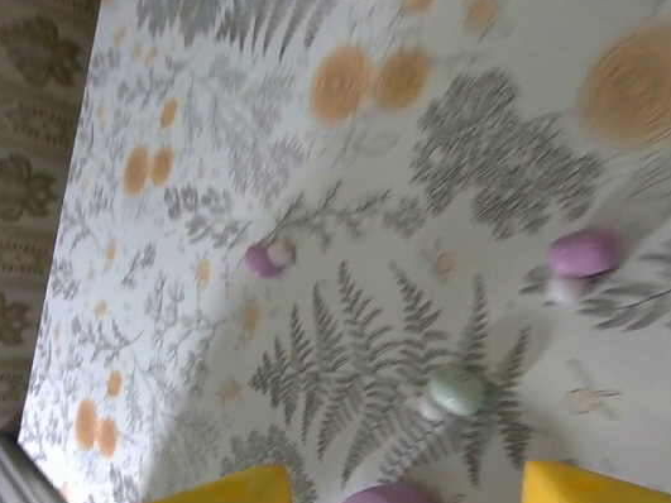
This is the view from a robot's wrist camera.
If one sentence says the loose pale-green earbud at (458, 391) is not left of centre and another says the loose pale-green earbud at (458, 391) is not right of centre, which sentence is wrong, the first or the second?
the second

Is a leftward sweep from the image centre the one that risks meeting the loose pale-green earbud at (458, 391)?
no

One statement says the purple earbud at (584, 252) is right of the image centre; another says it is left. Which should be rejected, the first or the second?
the second

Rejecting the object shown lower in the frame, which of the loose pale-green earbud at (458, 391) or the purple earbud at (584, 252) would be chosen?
the purple earbud

